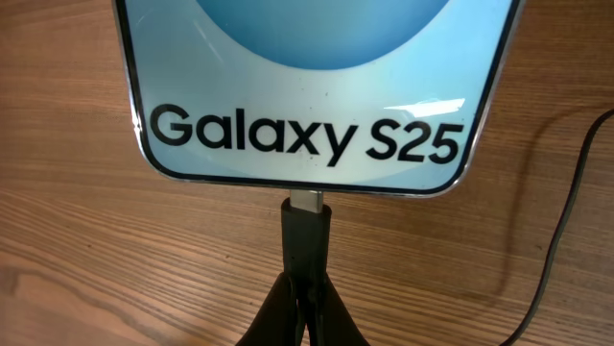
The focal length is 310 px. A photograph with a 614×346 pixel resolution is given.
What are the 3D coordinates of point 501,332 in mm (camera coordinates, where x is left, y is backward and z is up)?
(-160, -249, -129)

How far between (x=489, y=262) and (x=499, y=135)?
0.336 ft

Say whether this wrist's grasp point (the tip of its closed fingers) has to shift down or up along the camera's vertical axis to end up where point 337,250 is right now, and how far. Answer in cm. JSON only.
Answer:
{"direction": "down", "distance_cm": 3.8}

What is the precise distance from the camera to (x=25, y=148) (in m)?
0.419

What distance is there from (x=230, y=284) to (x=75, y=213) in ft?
0.768

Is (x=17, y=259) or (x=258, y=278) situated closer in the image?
(x=258, y=278)

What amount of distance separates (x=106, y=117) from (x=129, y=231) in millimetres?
139

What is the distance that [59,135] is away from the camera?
399 millimetres

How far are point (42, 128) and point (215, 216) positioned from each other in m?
0.286

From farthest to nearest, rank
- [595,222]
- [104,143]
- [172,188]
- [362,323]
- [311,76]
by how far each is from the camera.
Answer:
[104,143] > [172,188] > [362,323] > [595,222] > [311,76]

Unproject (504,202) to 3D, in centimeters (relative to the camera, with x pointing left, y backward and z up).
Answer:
(-16.0, -24.6, -2.4)

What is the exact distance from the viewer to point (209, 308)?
33.5 cm

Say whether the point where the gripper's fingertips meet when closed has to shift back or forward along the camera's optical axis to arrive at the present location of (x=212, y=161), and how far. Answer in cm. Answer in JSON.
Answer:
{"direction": "back", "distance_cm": 3.1}

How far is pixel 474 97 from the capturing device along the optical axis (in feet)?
0.181

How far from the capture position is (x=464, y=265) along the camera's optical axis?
25.6 centimetres

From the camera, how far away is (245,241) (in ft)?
1.045

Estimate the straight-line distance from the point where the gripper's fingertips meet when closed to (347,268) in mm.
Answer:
203

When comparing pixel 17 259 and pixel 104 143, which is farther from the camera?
pixel 17 259

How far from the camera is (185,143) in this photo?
0.204 ft

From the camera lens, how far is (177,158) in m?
0.064

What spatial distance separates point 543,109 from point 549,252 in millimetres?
110

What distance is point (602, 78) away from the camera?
0.738ft

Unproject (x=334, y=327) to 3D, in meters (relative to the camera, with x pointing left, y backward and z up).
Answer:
(-0.006, -0.061, -0.030)

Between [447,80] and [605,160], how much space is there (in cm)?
26.0

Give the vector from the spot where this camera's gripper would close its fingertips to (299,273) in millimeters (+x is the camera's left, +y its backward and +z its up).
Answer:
(1, 11, 8)

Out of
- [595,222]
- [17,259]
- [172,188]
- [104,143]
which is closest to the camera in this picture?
[595,222]

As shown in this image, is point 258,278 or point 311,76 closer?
point 311,76
